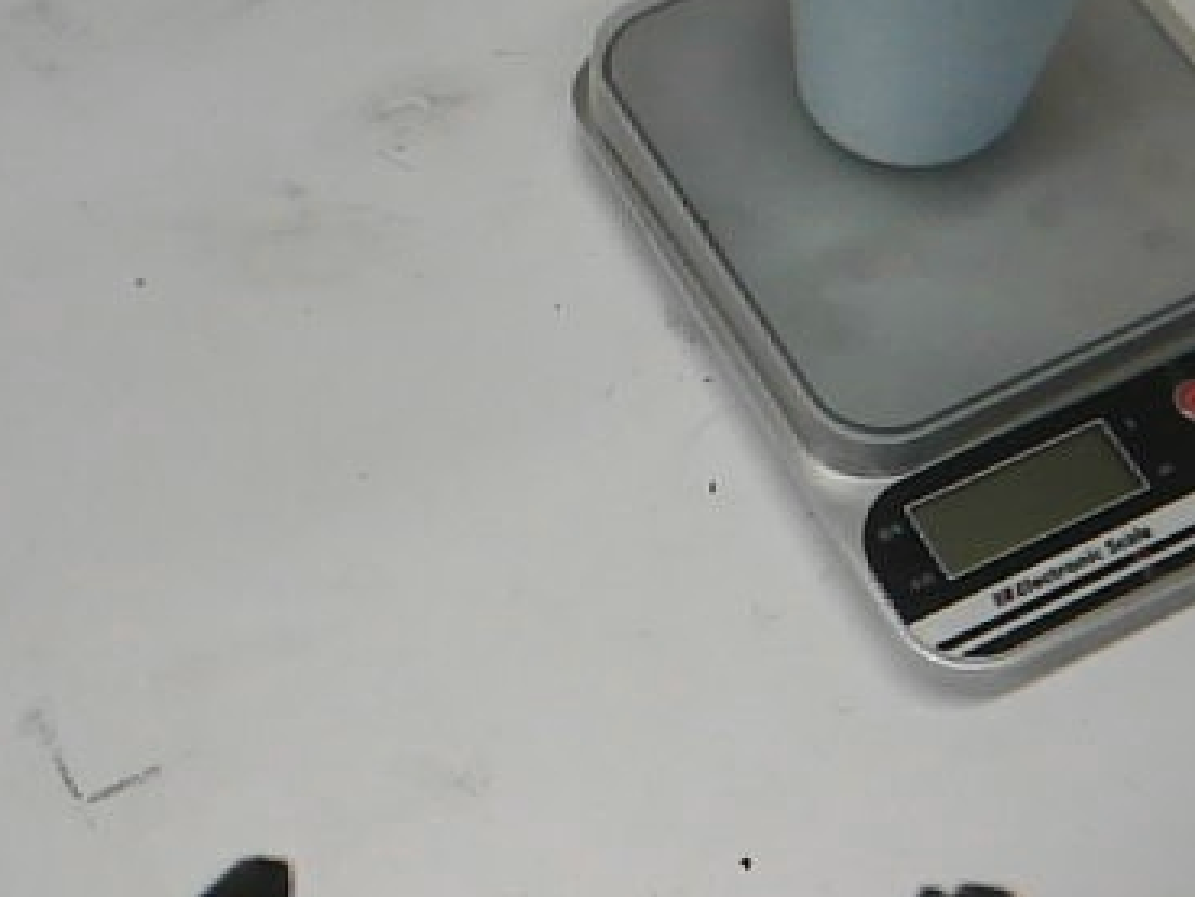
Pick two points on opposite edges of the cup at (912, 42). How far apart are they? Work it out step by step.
Real size ~ 5.9 cm
Edge pixels: (795, 42), (1057, 42)
Size in the image = 1057 - 795 = 262 px
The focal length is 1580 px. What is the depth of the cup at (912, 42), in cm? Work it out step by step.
Depth = focal length * real size / size in the image = 1580 * 5.9 / 262 = 35.6 cm
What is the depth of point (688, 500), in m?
0.394
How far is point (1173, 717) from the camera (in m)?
0.368
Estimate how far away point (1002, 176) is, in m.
0.389
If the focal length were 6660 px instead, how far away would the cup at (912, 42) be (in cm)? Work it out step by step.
Depth = focal length * real size / size in the image = 6660 * 5.9 / 262 = 150.0 cm
